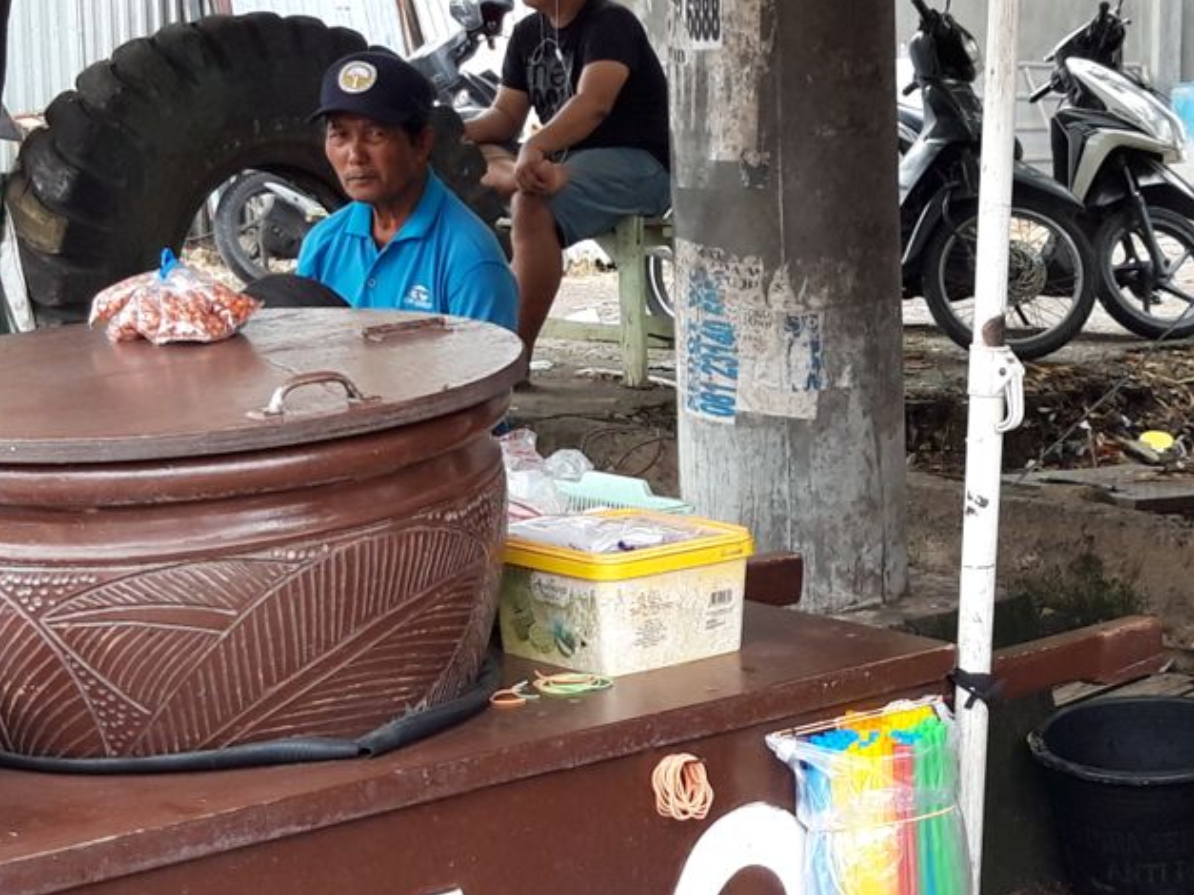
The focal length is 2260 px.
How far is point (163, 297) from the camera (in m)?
2.668
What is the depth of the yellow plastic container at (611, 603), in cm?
264.8
